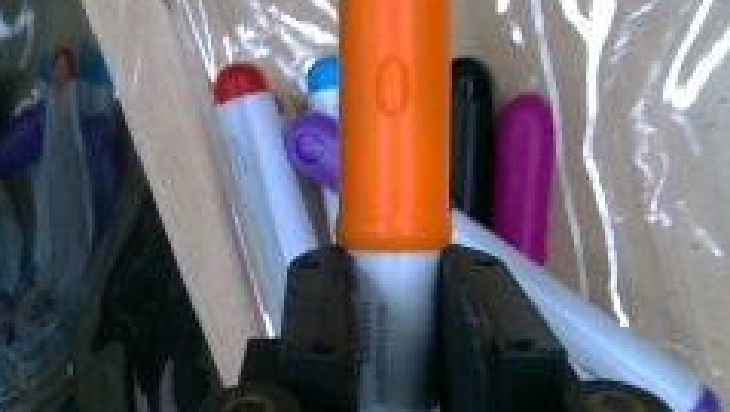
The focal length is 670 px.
I need to know if the spot at pixel x=401, y=407 is closer than 0.052 m to the camera.
no
I need to know if the spot at pixel x=206, y=251 is closer than 0.11 m to the camera.
no
I need to know if the spot at pixel x=529, y=117 is closer than 0.41 m to the camera.
yes
I need to know if the spot at pixel x=609, y=187 is closer than 0.09 m to the camera.
no
I need to know if the spot at pixel x=691, y=132 is closer than 0.42 m to the camera.
yes
